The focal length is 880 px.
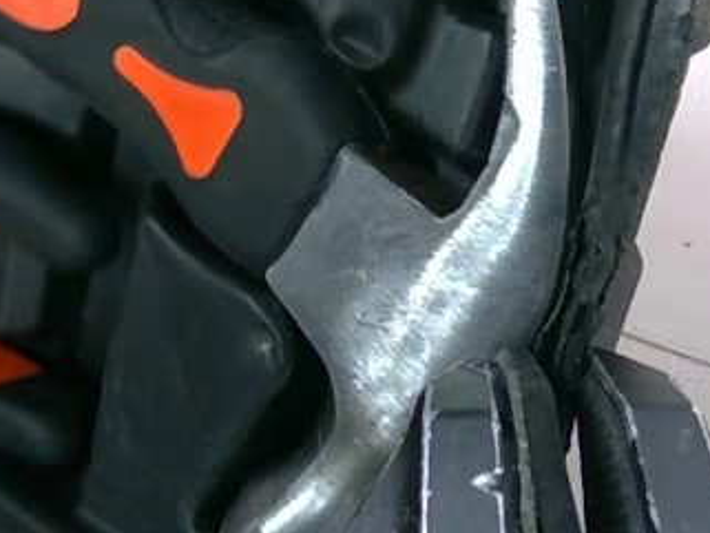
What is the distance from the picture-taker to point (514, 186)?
0.303 feet

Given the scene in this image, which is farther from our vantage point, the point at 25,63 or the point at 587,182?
the point at 25,63

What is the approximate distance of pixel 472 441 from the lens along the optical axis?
76 millimetres

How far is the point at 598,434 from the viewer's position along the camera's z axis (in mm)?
79

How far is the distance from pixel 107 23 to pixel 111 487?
0.223ft

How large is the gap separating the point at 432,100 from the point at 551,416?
0.042m

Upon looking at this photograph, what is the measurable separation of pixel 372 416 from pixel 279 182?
0.031 metres

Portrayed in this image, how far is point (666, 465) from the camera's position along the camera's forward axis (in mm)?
70

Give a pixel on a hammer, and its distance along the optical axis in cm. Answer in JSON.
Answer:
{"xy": [436, 264], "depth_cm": 9.8}

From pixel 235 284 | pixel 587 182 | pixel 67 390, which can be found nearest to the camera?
pixel 587 182

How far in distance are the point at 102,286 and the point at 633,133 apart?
8.2 cm

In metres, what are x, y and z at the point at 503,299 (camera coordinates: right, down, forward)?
(0.016, 0.004, 0.094)

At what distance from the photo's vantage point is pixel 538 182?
0.300 feet

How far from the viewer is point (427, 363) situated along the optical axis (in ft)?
0.324

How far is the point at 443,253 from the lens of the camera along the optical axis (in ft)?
0.320

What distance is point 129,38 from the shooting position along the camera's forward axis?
113 millimetres

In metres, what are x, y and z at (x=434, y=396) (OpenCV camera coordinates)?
(0.008, 0.013, 0.086)

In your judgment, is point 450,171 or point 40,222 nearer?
point 450,171
